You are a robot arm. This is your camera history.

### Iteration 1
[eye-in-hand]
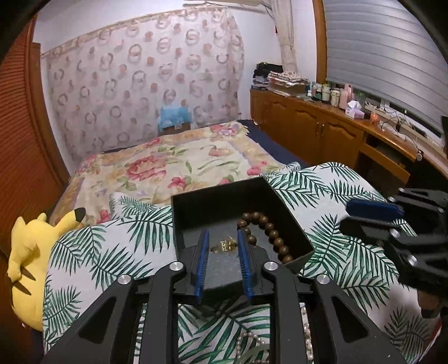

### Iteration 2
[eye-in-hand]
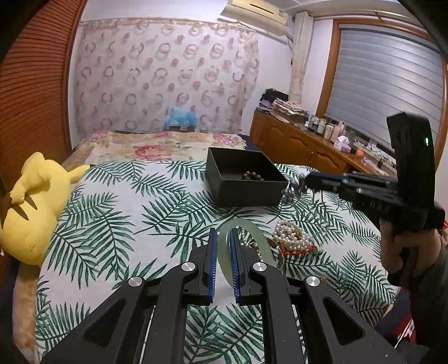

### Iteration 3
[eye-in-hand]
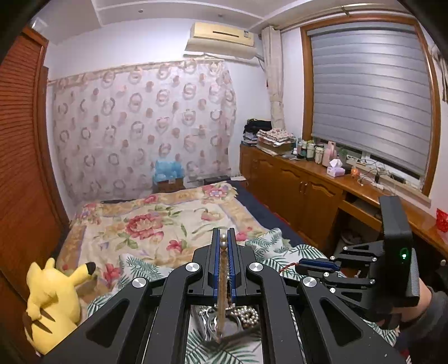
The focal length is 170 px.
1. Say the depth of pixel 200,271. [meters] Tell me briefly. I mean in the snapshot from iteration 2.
That's 0.080 m.
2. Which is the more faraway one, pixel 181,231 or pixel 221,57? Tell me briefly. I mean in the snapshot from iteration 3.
Pixel 221,57, by depth.
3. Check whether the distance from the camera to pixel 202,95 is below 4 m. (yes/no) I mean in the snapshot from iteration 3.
Yes.
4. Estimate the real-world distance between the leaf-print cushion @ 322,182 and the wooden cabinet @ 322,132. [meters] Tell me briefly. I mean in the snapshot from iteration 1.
Approximately 1.150 m.
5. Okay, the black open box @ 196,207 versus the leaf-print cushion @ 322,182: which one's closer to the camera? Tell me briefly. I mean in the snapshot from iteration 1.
The black open box, I think.
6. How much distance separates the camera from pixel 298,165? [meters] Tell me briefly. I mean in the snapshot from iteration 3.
It's roughly 1.483 m from the lens.
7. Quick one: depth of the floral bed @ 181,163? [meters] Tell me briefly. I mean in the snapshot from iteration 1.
Around 0.955 m.
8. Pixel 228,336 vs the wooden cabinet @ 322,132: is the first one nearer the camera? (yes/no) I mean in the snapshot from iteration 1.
Yes.
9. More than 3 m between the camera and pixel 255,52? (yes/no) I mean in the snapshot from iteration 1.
No.
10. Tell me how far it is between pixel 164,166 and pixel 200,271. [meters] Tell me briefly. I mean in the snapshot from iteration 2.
Looks like 0.328 m.
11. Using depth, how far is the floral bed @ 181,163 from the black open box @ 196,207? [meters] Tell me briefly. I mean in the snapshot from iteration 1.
About 0.779 m, straight-line.
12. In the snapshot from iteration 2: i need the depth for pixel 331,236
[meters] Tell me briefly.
Roughly 0.278 m.
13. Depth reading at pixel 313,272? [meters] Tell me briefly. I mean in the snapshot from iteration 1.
The camera is 0.177 m from pixel 313,272.
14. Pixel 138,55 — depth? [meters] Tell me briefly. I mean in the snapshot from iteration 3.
1.316 m.
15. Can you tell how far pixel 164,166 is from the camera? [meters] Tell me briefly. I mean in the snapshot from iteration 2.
Looks like 0.371 m.
